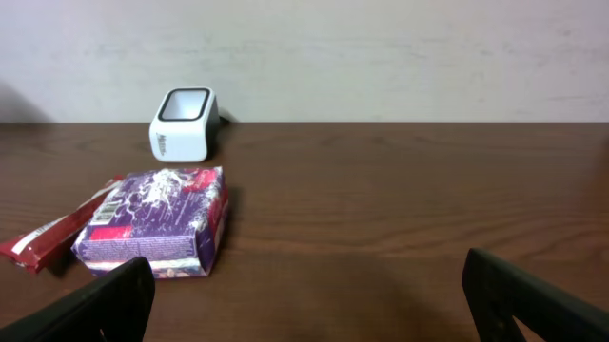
- Is the white scanner more than 24 centimeters from the gripper's fingertips in a straight line?
Options: No | Yes
- Yes
- Quick one: left or right to back the gripper off from the red-brown bar?
Options: right | left
- right
- If the robot picked up the red-brown bar, which horizontal direction would it need to carry it to reach the purple packet?
Options: left | right
- right
- The purple packet is the goal; which way does the white scanner move relative to the camera: farther or closer?
Options: farther | closer
- closer
- Would you say the red-brown bar is farther from the viewer than the white scanner, or closer to the viewer?
Options: farther | closer
- closer
- Hey, in this wrist-cam shot, is the white scanner down or up from the purple packet?
Options: down | up
- up
